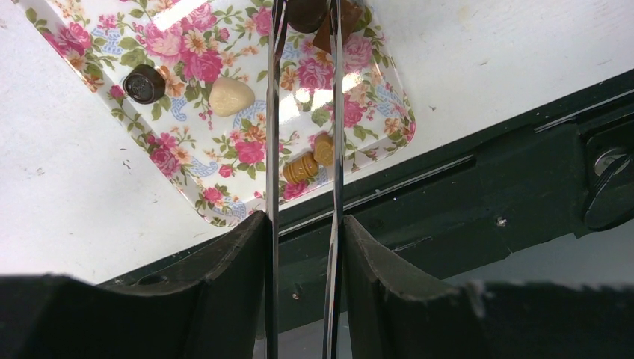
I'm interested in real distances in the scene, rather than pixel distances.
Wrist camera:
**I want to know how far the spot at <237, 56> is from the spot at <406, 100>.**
13.5 centimetres

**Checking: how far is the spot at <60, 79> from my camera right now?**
25.8 centimetres

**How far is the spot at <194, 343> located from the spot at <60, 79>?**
29.2 centimetres

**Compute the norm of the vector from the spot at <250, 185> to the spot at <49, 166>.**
18.7 centimetres

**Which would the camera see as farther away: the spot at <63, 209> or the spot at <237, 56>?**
the spot at <63, 209>

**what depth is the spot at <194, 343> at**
6.1 centimetres

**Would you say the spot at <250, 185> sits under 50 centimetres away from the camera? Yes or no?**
yes

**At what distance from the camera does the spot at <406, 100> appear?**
25.3 centimetres

